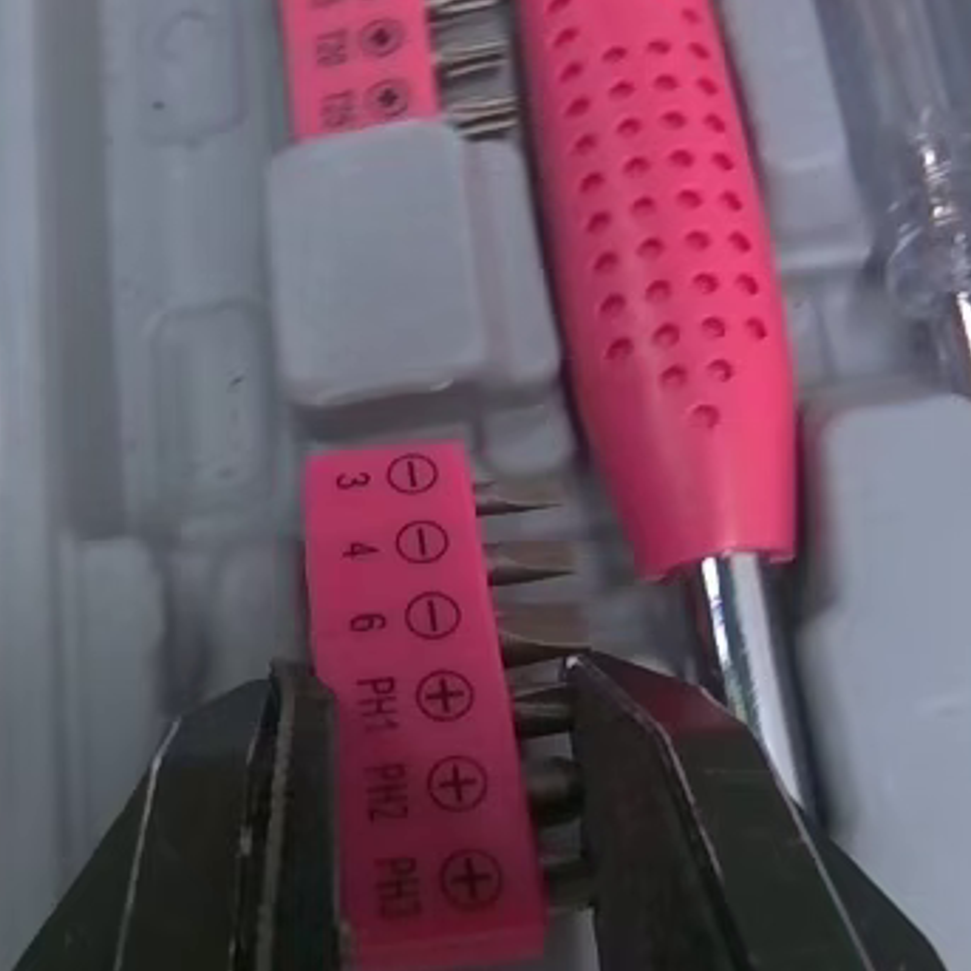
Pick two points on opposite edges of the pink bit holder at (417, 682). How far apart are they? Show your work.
Actual span ~ 4.9 cm
Edge pixels: (388, 445), (453, 970)
Apparent span = sqrt((453 - 388)**2 + (970 - 445)**2) = 529 px
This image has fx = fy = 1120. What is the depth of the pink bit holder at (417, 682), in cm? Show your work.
Depth = focal length * actual span / apparent span = 1120 * 4.9 / 529 = 10.4 cm
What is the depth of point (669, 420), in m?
0.103
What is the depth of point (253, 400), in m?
0.120
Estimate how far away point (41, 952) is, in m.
0.064
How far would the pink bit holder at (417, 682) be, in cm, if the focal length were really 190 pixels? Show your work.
Depth = focal length * actual span / apparent span = 190 * 4.9 / 529 = 1.8 cm
